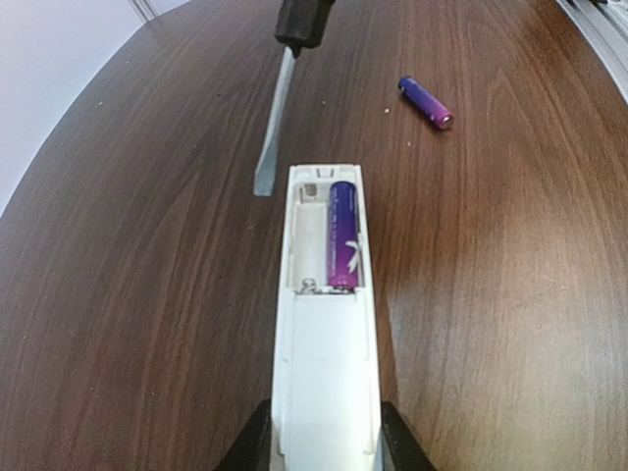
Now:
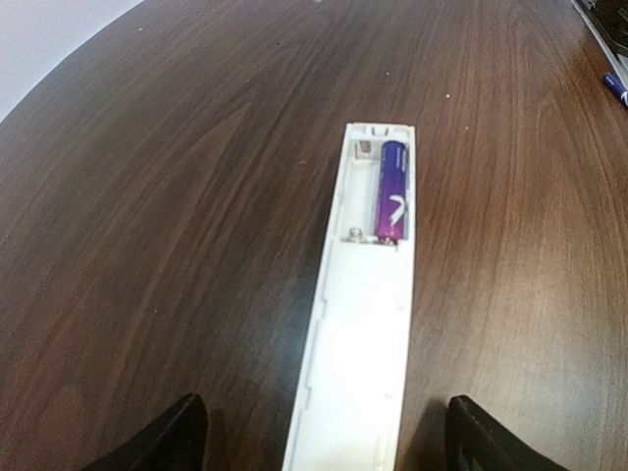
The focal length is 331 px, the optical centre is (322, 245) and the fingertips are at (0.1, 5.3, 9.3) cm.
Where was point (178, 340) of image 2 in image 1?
[175, 416]
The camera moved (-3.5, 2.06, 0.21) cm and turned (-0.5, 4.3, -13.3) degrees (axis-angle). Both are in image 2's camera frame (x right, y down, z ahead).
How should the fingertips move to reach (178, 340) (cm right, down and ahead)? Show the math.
In image 1: (175, 416)
Lens distortion: too large to triangulate
Estimated depth ≈ 11.9 cm
Right of the camera ≈ -5.7 cm
Down from the camera ≈ 3.8 cm
From the fingertips = (right, down, depth) - fingertips = (-5.7, 3.8, 11.9) - (0.1, 5.3, 9.3) = (-5.8, -1.5, 2.6) cm
Would closing now pinch that exact spot? no
